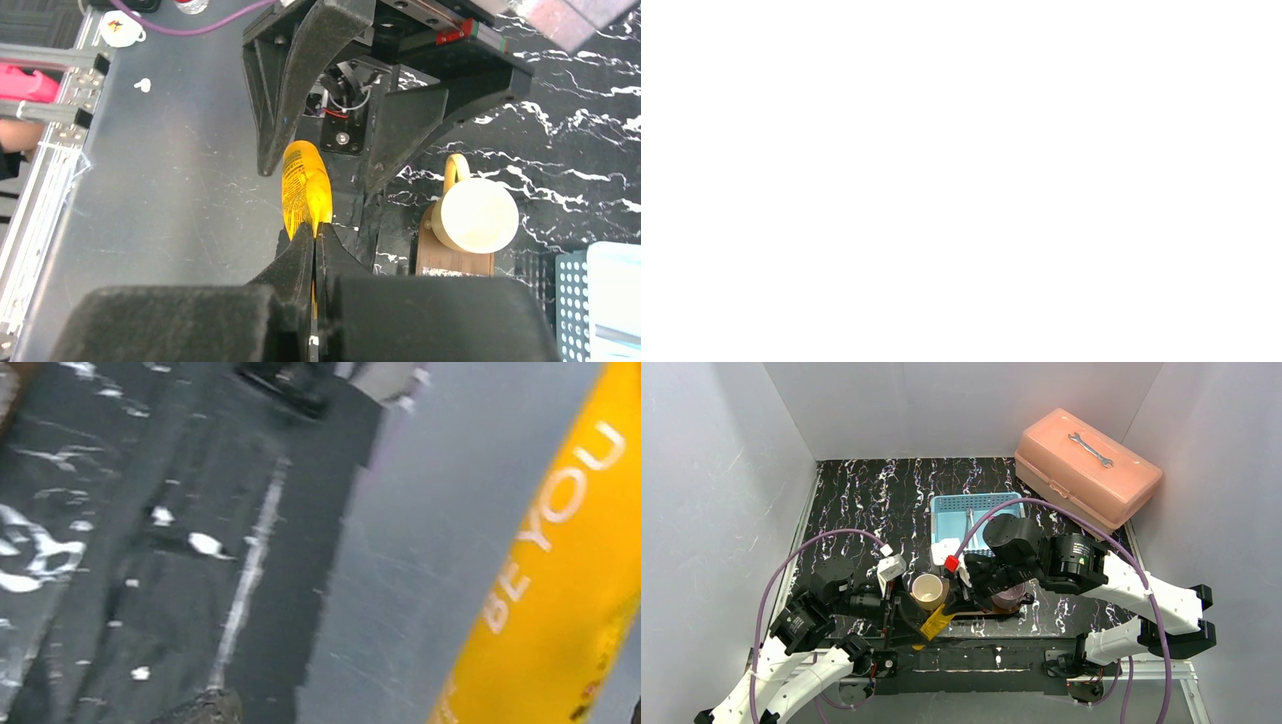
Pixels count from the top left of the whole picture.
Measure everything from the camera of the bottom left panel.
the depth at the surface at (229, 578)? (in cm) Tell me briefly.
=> That's 45.2 cm.
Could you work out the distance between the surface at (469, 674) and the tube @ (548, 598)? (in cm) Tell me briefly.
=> I'd say 2.4 cm.
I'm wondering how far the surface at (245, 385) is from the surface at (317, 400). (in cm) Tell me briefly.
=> My estimate is 5.2 cm.
